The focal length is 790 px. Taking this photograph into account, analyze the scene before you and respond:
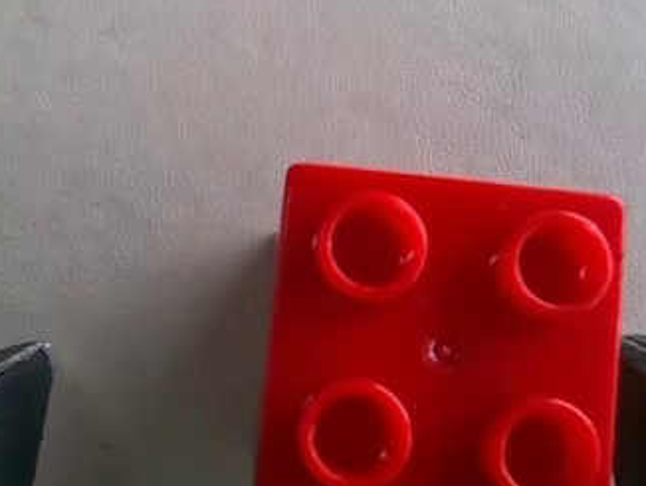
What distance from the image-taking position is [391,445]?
74 mm

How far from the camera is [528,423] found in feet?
0.253

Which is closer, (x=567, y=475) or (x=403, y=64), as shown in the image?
(x=567, y=475)

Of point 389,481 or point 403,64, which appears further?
point 403,64

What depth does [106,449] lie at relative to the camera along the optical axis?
3.77 inches

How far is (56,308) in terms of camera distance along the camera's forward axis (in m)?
0.099

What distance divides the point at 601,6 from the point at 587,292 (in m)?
0.054

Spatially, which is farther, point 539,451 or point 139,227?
point 139,227

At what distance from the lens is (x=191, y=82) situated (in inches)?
4.14

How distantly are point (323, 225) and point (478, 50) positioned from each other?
0.047 metres

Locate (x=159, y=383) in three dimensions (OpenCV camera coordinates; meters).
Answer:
(-0.021, 0.018, 0.098)

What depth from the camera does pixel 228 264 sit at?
102 mm

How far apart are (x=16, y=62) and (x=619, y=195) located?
8.4cm

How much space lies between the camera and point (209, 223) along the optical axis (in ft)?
0.337

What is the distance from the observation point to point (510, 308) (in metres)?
0.079

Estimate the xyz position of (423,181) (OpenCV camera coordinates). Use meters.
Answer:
(0.010, -0.006, 0.080)

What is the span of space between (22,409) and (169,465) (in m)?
0.020

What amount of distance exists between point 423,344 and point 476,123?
4.2 cm

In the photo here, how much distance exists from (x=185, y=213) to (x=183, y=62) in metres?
0.021

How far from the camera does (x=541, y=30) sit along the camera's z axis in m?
0.112

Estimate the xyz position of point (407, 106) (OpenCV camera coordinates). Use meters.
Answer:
(0.011, -0.019, 0.108)
